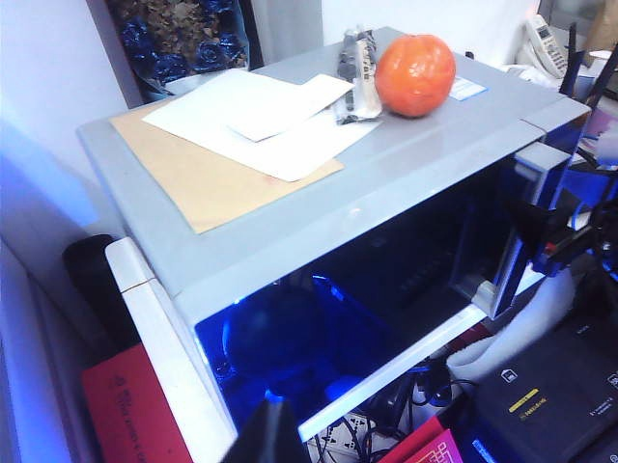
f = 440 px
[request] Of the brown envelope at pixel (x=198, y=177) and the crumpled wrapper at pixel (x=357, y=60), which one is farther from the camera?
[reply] The crumpled wrapper
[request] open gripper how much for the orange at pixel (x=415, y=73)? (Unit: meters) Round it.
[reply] 0.08m
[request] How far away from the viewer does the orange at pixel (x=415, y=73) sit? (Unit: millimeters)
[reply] 402mm
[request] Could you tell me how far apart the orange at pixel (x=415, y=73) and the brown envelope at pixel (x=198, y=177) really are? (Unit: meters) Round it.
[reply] 0.22m
